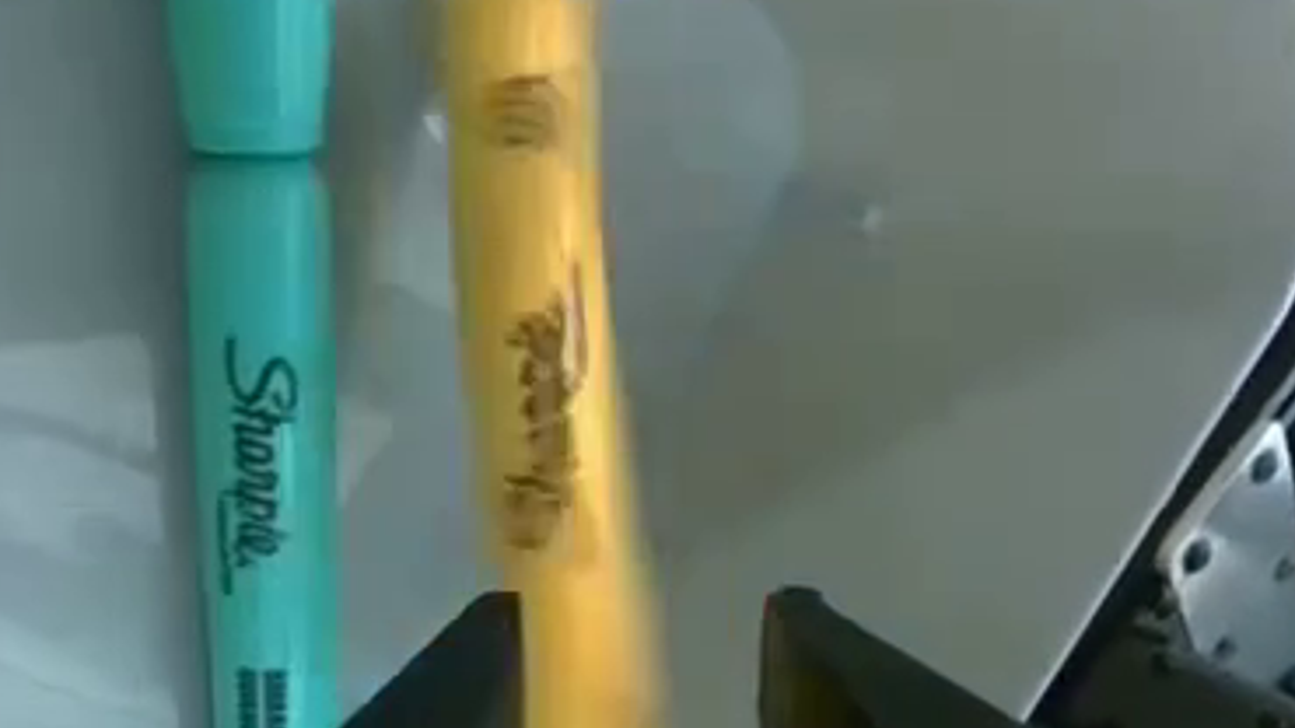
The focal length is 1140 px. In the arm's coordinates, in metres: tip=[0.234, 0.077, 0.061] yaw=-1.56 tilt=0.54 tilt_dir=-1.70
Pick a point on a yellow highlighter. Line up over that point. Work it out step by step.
Yellow highlighter: pixel (544, 411)
Where the gripper would land: (529, 532)
Gap right in the picture: about 0.005 m
Gap up in the picture: about 0.011 m
Picture right, in the arm's axes = (cos(yaw), sin(yaw)) = (cos(-1.56), sin(-1.56)) = (0.011, -1.000)
Picture up, in the arm's axes = (-sin(yaw), cos(yaw)) = (1.000, 0.011)
Move = gap right * picture right + gap up * picture up = 0.005 * (0.011, -1.000) + 0.011 * (1.000, 0.011) = (0.011, -0.005) m
Goal = tip + move = (0.234, 0.077) + (0.011, -0.005) = (0.245, 0.072) m
Length of the move = sqrt(0.011^2 + (-0.005)^2) = 0.012 m
Lined up before the move (within 0.02 m)? 0.012 < 0.02, so yes
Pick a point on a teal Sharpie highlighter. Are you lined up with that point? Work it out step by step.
Teal Sharpie highlighter: pixel (246, 327)
Where the gripper would land: (529, 532)
Gap right in the picture: about -0.021 m
Gap up in the picture: about 0.018 m
Picture right, in the arm's axes = (cos(yaw), sin(yaw)) = (cos(-1.56), sin(-1.56)) = (0.011, -1.000)
Picture up, in the arm's axes = (-sin(yaw), cos(yaw)) = (1.000, 0.011)
Move = gap right * picture right + gap up * picture up = -0.021 * (0.011, -1.000) + 0.018 * (1.000, 0.011) = (0.018, 0.021) m
Goal = tip + move = (0.234, 0.077) + (0.018, 0.021) = (0.252, 0.098) m
Length of the move = sqrt(0.018^2 + 0.021^2) = 0.028 m
Lined up (within 0.02 m)? 0.028 >= 0.02, so no
